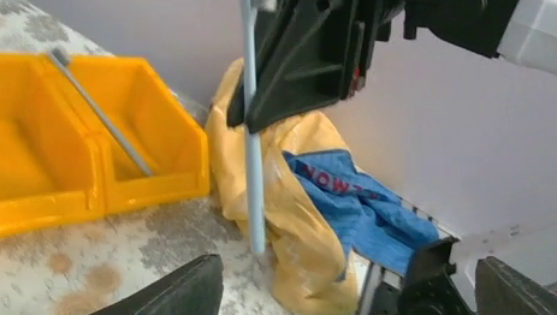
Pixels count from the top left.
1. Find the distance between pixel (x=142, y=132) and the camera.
It's roughly 65.4 centimetres from the lens.
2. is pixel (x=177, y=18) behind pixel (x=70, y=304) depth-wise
Yes.
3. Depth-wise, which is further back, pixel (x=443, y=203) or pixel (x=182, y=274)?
I'd go with pixel (x=443, y=203).
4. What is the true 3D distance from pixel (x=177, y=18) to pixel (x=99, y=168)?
That's roughly 36.4 centimetres.
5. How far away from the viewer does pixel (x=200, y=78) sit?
83.1 centimetres.
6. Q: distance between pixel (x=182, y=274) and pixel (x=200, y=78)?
I get 72.6 centimetres.
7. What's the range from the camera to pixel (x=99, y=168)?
Approximately 50.3 centimetres.
